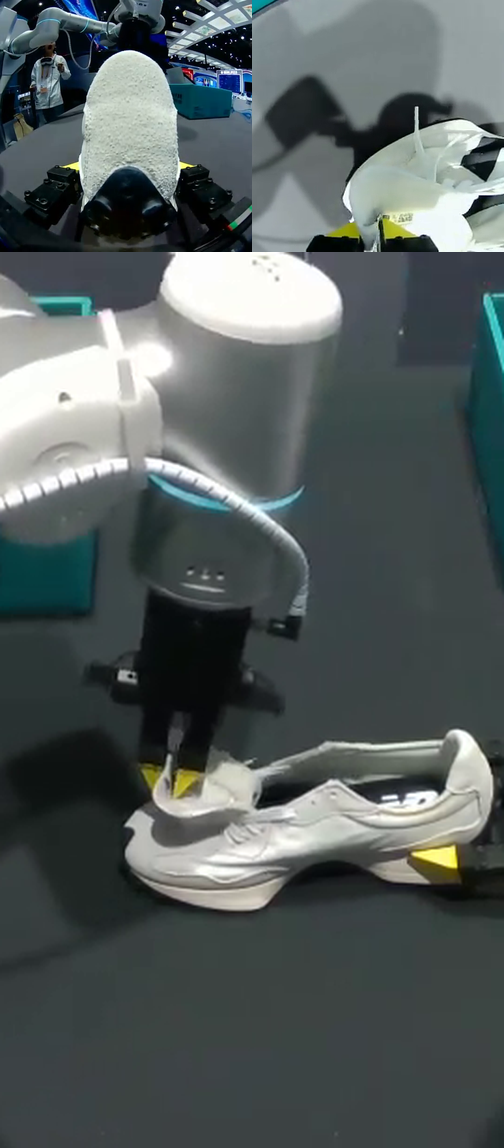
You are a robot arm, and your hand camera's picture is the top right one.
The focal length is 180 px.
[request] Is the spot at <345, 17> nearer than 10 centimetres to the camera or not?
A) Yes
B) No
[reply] B
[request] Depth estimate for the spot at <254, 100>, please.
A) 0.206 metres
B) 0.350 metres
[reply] A
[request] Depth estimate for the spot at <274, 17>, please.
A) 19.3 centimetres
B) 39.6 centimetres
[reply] A
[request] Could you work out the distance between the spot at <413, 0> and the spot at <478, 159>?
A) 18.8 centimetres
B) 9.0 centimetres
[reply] A
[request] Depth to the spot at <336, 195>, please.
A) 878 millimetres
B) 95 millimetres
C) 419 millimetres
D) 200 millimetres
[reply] D
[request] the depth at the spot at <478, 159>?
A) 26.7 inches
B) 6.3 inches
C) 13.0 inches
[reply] B
